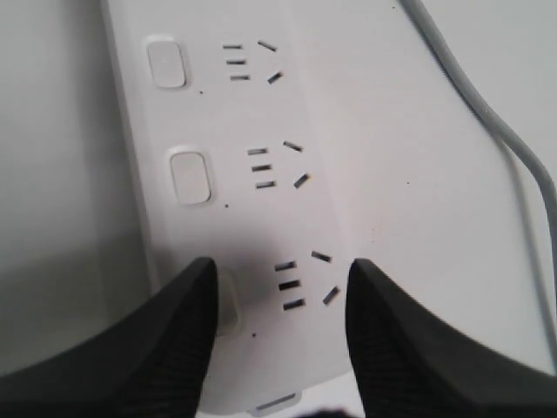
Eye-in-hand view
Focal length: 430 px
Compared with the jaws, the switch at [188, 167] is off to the left.
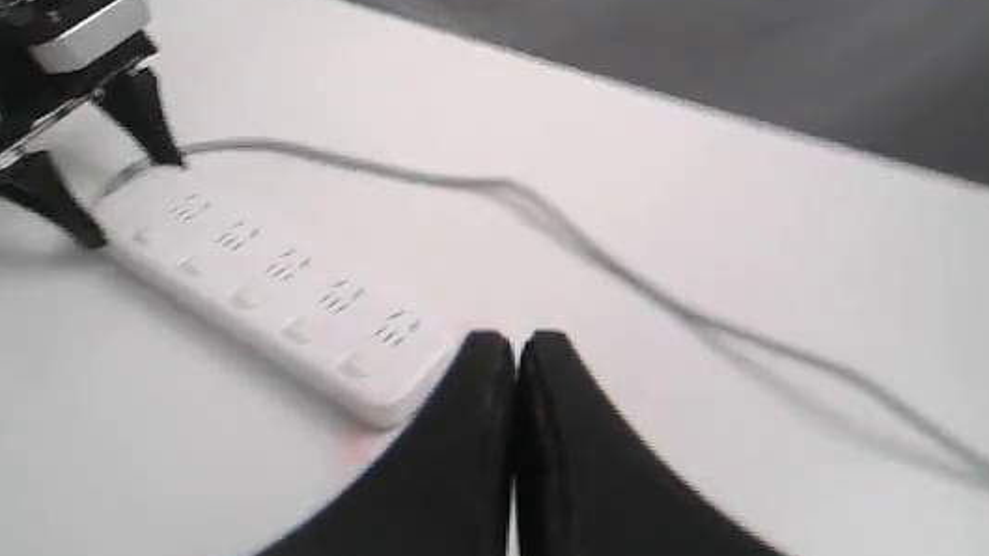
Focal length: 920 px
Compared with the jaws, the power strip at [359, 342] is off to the left.
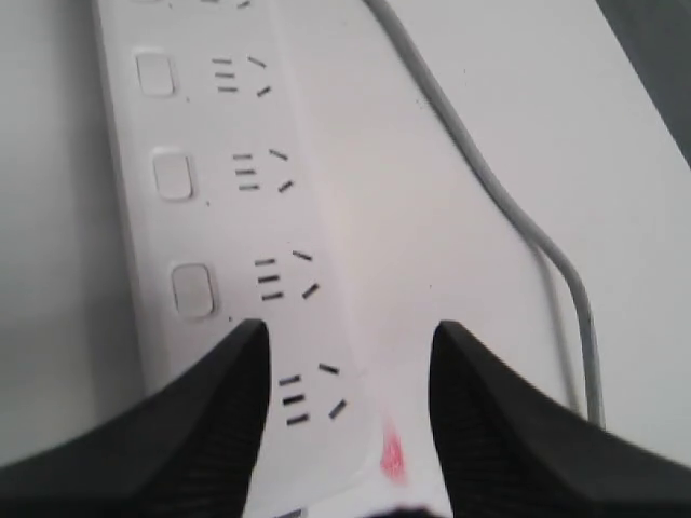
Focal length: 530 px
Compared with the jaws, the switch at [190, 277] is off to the left.
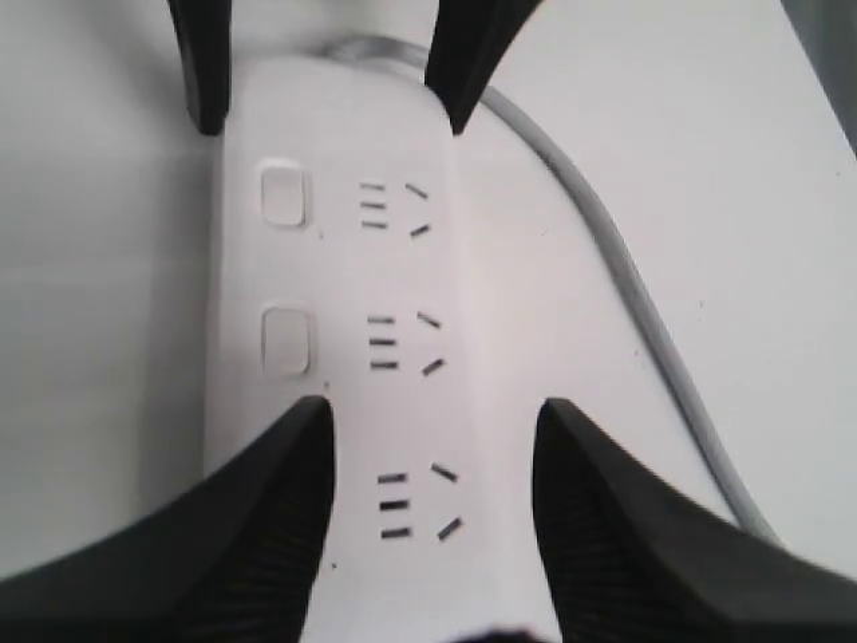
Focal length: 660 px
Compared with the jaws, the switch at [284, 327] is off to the left.
